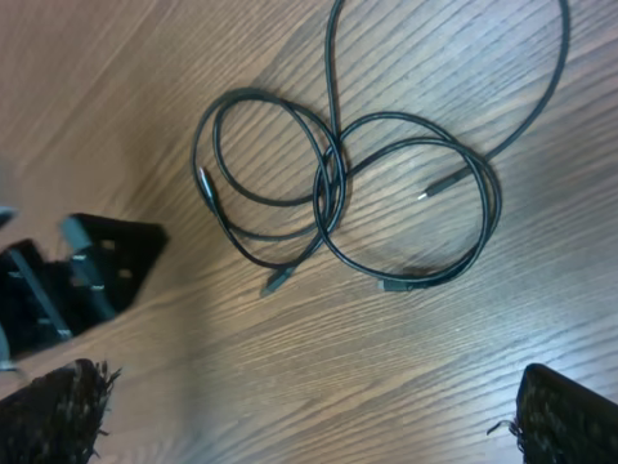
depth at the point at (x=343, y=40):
0.30 m
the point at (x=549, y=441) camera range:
0.08 m
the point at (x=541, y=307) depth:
0.30 m
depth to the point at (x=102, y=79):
0.41 m
